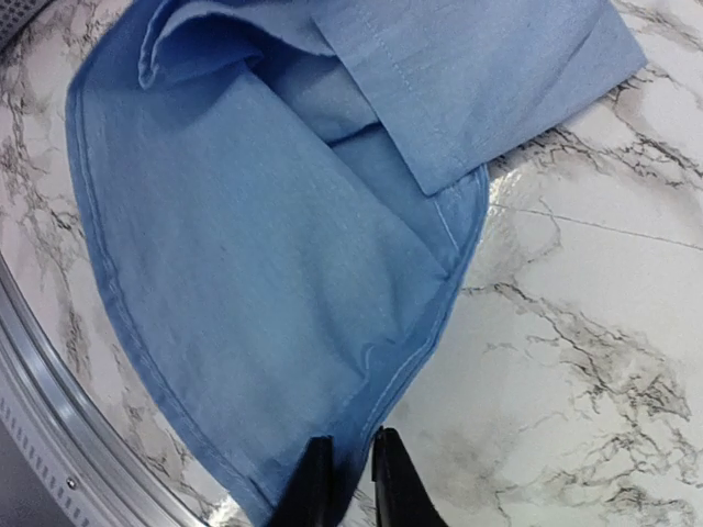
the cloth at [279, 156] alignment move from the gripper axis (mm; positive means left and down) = [28, -59]
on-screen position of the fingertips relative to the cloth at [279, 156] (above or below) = below
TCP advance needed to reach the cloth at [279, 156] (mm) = 99
